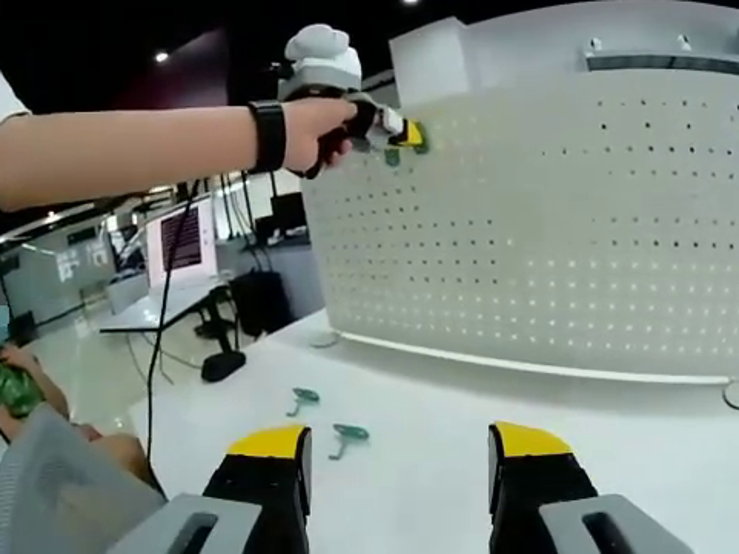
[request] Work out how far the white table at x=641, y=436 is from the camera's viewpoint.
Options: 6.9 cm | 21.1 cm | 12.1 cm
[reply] 21.1 cm
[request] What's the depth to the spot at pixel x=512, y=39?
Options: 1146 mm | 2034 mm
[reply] 2034 mm
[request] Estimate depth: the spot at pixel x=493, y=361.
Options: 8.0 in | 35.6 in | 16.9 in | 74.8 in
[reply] 16.9 in
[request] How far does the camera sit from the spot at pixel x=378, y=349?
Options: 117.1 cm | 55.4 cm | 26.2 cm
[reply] 55.4 cm
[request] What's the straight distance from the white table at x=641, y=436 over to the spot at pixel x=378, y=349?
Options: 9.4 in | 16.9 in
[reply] 16.9 in
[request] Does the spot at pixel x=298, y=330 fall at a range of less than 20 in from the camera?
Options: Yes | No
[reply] No
